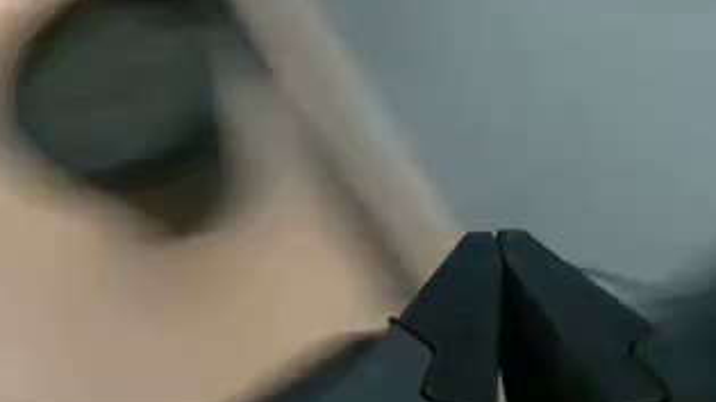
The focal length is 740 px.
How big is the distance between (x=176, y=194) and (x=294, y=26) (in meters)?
0.178

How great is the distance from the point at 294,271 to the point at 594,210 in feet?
3.397

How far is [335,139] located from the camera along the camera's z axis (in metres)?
0.415

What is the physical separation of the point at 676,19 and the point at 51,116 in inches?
57.93

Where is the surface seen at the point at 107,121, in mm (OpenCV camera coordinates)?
(-111, -36, 337)

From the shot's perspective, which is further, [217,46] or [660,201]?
[660,201]

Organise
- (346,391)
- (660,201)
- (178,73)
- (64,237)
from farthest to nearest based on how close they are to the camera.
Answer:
(660,201)
(64,237)
(178,73)
(346,391)

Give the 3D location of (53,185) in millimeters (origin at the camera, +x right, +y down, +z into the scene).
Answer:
(-130, -8, 326)

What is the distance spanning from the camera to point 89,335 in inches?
15.04

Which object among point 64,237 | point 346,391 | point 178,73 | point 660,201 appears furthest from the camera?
point 660,201

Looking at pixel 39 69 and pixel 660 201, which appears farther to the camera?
pixel 660 201

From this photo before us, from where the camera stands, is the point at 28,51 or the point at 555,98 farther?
the point at 555,98

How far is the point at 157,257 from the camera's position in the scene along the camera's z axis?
39.9cm

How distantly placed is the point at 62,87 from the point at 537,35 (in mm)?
1332

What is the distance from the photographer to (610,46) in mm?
1494

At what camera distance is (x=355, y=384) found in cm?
6.3

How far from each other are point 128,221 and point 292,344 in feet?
0.389

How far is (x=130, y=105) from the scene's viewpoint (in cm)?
34.1

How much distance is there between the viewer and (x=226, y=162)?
1.203ft

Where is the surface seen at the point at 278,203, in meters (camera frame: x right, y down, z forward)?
(-0.042, 0.000, 0.404)

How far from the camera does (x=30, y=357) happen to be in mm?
381

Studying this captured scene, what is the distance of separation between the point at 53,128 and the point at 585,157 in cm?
117.4

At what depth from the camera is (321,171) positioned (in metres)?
0.410
